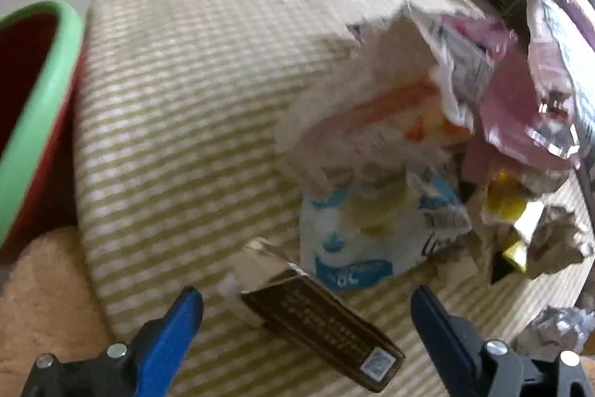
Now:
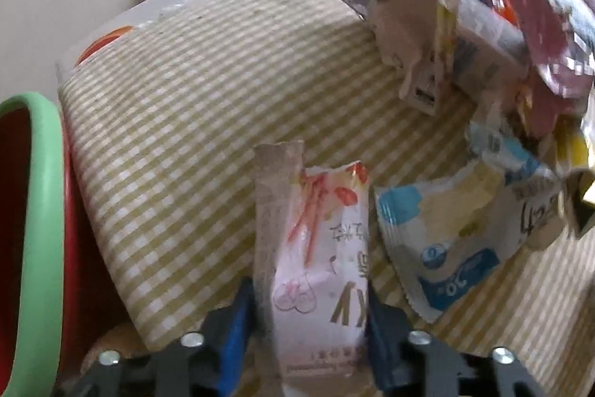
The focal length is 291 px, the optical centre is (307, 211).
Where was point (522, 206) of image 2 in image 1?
[431, 233]
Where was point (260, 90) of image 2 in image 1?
[250, 68]
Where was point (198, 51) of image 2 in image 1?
[216, 18]
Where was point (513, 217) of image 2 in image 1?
[418, 238]
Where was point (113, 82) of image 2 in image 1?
[136, 20]
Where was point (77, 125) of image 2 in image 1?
[92, 46]
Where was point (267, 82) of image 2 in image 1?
[260, 63]
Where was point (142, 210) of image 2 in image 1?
[119, 133]
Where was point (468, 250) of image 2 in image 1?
[367, 250]
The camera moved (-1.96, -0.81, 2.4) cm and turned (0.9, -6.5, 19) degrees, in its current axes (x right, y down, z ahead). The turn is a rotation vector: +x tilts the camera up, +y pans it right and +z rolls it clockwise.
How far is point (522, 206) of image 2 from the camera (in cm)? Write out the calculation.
In image 1: (431, 233)
Lens distortion: too large to triangulate
Estimated depth ~ 10.3 cm
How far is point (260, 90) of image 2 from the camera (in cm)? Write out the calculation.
In image 1: (250, 68)
Lens distortion: too large to triangulate
Estimated depth ~ 16.4 cm
